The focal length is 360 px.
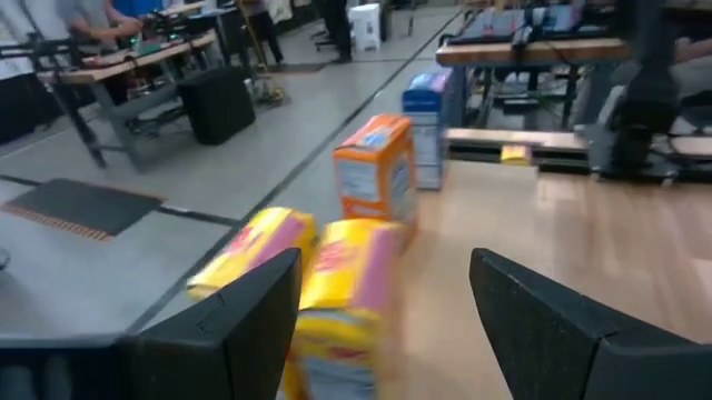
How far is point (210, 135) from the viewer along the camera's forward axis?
3320 mm

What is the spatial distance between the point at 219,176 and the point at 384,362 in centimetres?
291.4

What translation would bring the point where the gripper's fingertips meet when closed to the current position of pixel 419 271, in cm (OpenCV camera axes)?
(4.6, 4.4, 22.1)

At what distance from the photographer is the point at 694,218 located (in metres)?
0.543

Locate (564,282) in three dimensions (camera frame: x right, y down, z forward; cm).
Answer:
(27.6, 10.7, 47.9)

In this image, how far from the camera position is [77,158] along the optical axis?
11.594 ft

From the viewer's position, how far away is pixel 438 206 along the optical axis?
41.0cm

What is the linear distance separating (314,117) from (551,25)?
2.472m

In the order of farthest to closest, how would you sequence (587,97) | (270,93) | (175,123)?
(270,93) > (175,123) > (587,97)

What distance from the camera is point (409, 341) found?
27.3 centimetres

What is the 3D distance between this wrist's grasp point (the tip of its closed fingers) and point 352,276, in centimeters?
5.4

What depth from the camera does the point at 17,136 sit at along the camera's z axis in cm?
380.8

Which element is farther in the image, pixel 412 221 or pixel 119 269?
pixel 119 269

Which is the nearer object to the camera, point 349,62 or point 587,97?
point 587,97

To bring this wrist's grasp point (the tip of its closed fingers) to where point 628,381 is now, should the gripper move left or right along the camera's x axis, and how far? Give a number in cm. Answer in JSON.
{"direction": "right", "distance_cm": 2.9}

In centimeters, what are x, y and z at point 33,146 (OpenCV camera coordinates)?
(-363.4, -63.7, 399.0)

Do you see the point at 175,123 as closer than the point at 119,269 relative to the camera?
No

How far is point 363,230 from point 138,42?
370.7 centimetres

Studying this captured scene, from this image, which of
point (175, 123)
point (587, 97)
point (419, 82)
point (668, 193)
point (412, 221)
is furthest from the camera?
point (175, 123)

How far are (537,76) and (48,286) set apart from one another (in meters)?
3.732

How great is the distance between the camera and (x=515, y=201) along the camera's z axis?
398 mm

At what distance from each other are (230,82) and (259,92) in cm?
91.5

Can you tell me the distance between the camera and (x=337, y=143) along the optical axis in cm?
306.1

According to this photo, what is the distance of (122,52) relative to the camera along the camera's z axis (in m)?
2.894

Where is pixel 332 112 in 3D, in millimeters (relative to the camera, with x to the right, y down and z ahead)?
(-272, -928, 3710)

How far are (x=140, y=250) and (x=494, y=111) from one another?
2.694 m

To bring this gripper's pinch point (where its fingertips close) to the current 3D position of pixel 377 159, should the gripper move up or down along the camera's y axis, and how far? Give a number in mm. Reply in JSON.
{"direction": "up", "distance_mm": 52}
